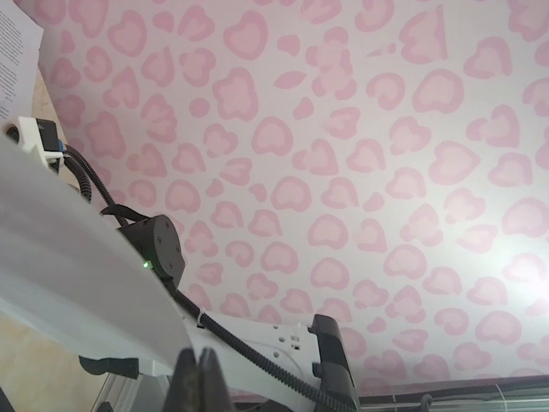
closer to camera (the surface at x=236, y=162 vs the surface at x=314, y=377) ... the surface at x=314, y=377
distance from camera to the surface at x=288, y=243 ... 0.727 metres
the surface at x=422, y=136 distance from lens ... 0.647 metres
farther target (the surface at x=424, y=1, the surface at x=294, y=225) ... the surface at x=294, y=225
